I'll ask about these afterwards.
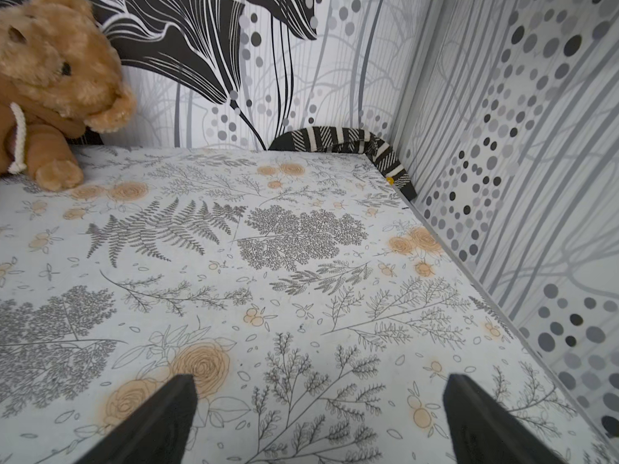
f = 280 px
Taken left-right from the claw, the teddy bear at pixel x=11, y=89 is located 31.8 cm left.
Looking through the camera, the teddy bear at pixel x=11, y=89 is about 28.4 cm away.
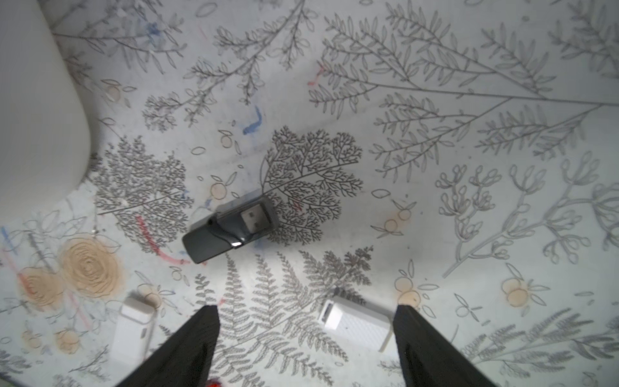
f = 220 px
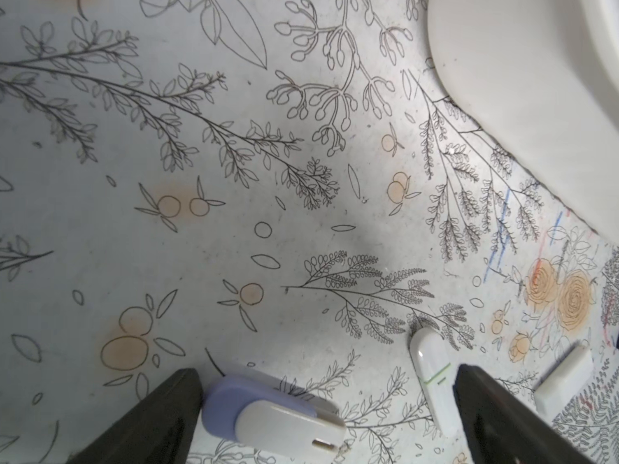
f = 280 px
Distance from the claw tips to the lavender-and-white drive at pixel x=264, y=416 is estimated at 2.9 cm.
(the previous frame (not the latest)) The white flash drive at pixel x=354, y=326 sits 5.0 cm from the gripper's fingertips.
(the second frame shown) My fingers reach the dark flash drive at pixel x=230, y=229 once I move 4.1 cm left, 2.1 cm up and 3.2 cm forward.
